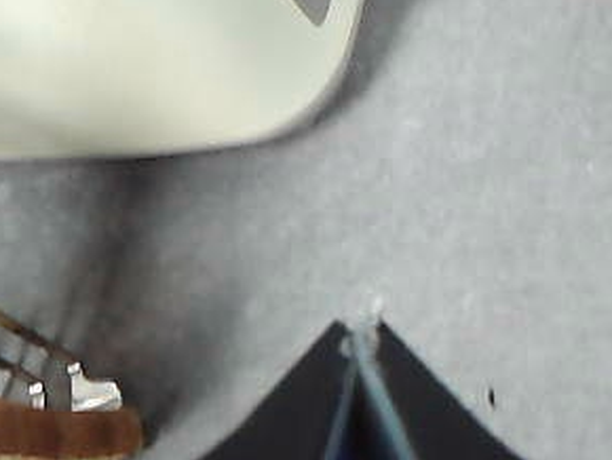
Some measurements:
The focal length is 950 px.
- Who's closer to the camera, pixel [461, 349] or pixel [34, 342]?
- Pixel [461, 349].
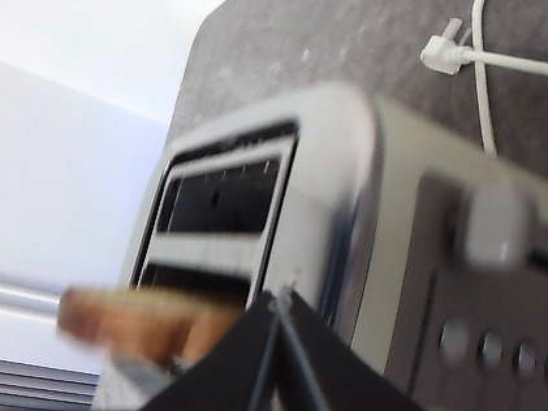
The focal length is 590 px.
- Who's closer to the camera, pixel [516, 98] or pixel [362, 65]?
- Pixel [516, 98].
